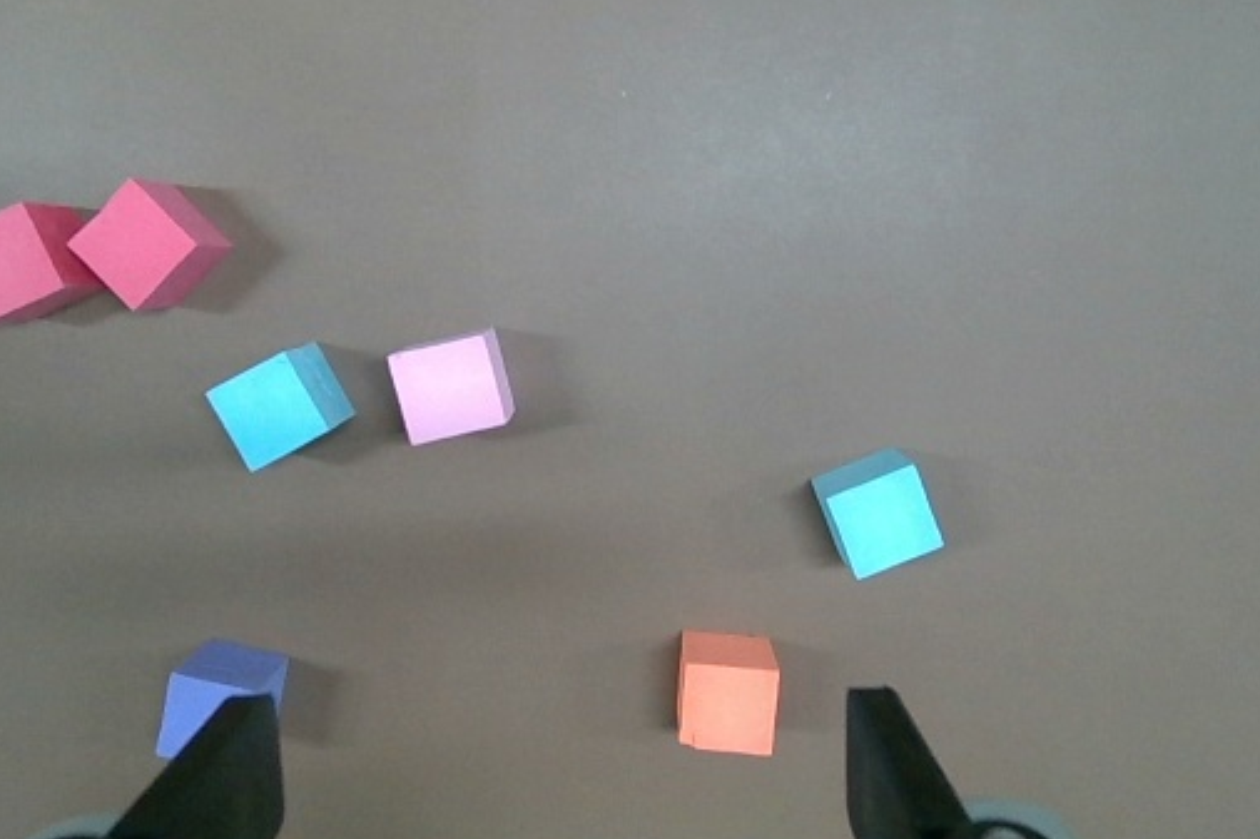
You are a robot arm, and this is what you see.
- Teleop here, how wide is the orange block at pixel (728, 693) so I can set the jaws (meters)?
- It measures about 0.067m.
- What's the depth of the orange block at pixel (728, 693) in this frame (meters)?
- 0.630m.
